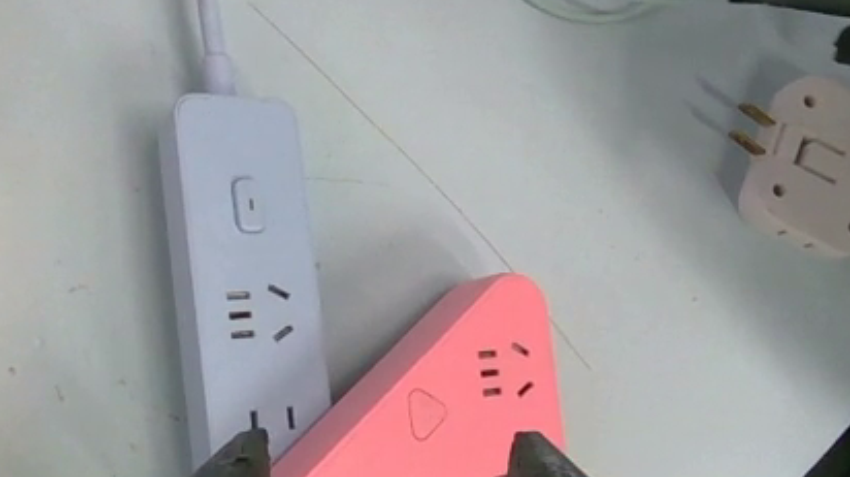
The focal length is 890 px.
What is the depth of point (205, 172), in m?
0.290
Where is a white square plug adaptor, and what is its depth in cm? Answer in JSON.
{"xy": [826, 143], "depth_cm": 35.5}
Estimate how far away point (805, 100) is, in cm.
35.9
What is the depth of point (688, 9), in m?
0.365
